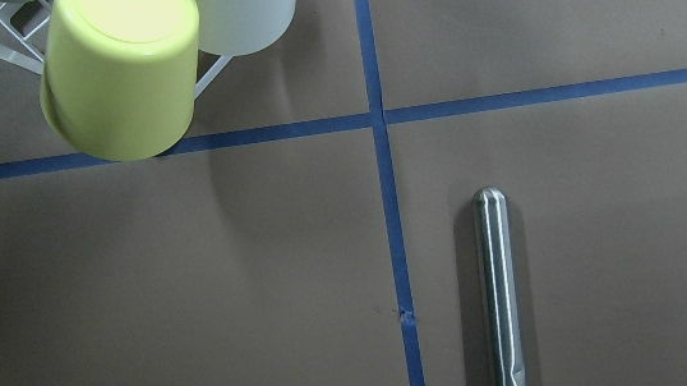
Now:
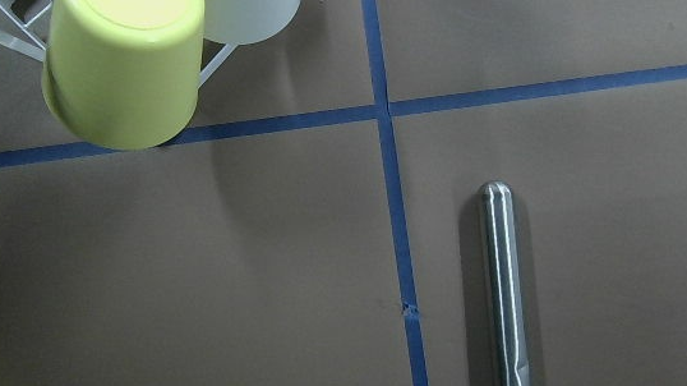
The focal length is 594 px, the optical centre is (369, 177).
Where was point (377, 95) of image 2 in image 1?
[372, 103]
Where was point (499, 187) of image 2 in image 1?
[494, 193]
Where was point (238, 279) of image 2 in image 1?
[236, 287]
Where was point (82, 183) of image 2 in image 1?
[81, 193]
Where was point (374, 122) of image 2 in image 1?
[370, 129]
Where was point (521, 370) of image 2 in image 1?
[517, 374]
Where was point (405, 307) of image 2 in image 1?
[401, 313]
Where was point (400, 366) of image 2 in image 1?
[397, 371]
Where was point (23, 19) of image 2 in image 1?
[22, 32]
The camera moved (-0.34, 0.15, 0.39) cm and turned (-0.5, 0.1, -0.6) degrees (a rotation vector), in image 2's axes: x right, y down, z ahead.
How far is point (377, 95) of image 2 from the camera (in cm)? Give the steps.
Match in image 1: (372, 103)
Lens distortion: small
Without the rotation = (372, 103) rotated by (0.5, -0.1, 0.6) degrees = (372, 98)
Parallax in x = 372 - 377 = -5 px, too small to triangulate
Depth by eye ~ 39.6 cm
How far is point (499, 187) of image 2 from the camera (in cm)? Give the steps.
Match in image 1: (494, 193)
Lens distortion: small
Without the rotation = (494, 193) rotated by (0.5, -0.1, 0.6) degrees = (493, 189)
Parallax in x = 493 - 499 = -6 px, too small to triangulate
Depth by eye ~ 38.0 cm
